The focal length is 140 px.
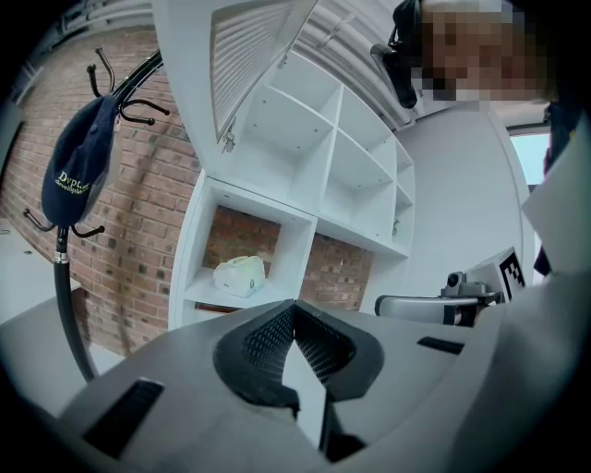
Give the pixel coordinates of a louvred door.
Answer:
(249, 55)

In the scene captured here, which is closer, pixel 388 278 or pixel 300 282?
pixel 300 282

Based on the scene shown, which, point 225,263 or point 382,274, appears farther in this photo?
point 382,274

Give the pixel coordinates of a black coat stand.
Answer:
(63, 278)

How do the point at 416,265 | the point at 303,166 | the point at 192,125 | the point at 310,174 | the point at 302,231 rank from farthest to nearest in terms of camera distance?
the point at 416,265, the point at 303,166, the point at 310,174, the point at 302,231, the point at 192,125

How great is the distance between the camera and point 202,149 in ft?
0.536

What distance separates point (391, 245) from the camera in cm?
56.1

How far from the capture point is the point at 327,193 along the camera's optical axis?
682mm

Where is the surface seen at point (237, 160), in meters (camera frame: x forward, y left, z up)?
(0.484, 0.227, 0.288)

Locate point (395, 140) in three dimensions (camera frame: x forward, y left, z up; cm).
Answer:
(61.3, -57.4, 53.8)

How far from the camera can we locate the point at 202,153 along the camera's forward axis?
17.0cm

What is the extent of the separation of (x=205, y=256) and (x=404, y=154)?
4.059 feet

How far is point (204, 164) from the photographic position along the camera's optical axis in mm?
208

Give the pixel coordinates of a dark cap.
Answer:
[78,166]

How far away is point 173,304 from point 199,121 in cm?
33.3

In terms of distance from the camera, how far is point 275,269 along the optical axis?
19.63 inches

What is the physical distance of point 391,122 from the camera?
1.021 meters

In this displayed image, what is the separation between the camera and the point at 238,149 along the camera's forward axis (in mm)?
481

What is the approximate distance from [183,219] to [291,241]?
0.442 meters

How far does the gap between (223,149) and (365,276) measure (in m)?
1.140
